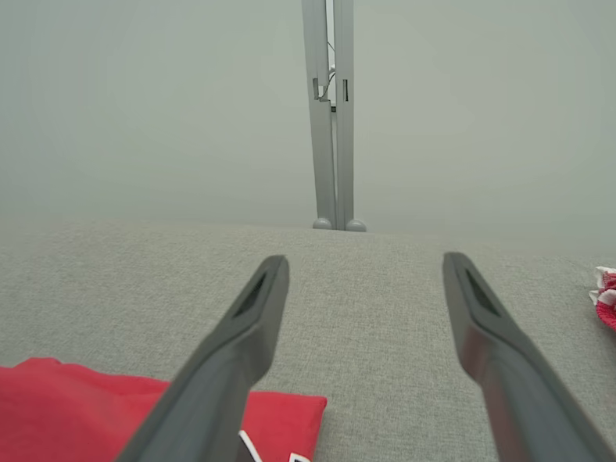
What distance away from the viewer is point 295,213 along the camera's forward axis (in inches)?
31.51

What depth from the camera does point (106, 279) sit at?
0.39 m

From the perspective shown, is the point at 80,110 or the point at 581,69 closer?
the point at 581,69

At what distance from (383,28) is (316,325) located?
508 millimetres

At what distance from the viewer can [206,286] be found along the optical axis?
363 mm

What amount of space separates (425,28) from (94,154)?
0.71m

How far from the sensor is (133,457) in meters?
0.06

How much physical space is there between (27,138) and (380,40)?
78.7 cm

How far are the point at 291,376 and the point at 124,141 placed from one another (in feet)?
2.39

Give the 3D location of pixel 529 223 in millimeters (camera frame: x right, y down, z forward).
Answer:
(409, -14, 675)

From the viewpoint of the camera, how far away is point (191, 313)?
32.8cm

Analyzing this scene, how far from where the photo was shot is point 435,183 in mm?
692

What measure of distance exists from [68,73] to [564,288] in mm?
909

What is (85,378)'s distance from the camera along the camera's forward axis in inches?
10.04

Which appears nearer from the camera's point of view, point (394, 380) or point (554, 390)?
point (554, 390)

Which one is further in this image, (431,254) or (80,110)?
(80,110)

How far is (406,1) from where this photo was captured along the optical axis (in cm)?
57.5

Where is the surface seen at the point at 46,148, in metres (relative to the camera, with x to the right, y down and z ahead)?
(-0.571, -0.180, 0.892)

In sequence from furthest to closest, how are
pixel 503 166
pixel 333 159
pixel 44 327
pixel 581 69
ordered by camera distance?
1. pixel 333 159
2. pixel 503 166
3. pixel 581 69
4. pixel 44 327

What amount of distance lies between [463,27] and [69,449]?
664 millimetres

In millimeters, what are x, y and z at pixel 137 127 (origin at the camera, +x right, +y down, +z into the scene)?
(-339, -206, 805)

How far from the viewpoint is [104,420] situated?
0.643ft

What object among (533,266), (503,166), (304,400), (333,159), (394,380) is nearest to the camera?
(304,400)
